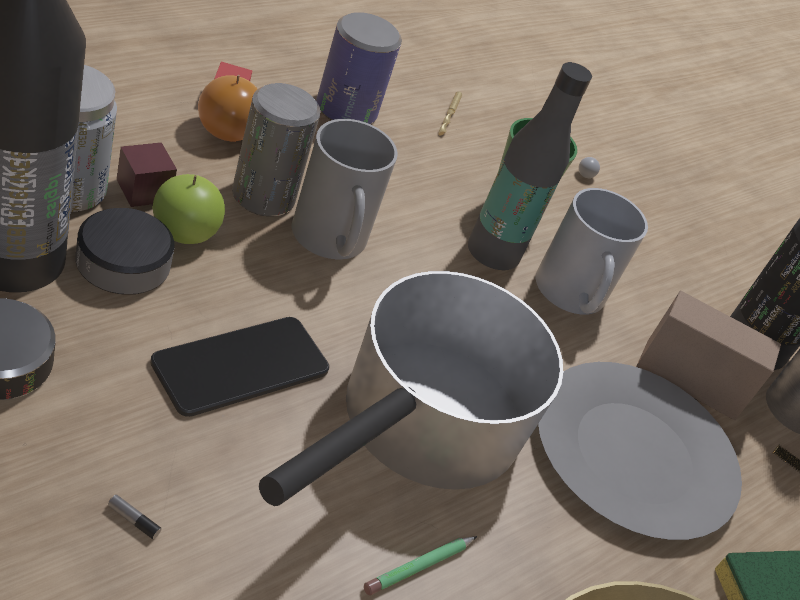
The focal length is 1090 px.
At what distance from the camera does the spot at (783, 374) appear? A rough figure will do. Tell me briefly.
=> Somewhere near 1.10 meters.
At what distance from the camera does the spot at (251, 183) appear? A rough figure will do. Tell me briefly.
=> Somewhere near 1.07 meters.
At what distance from the camera does the bottle located at (529, 175) appear? A rough figure will do. Tell me briefly.
=> Somewhere near 1.06 meters.
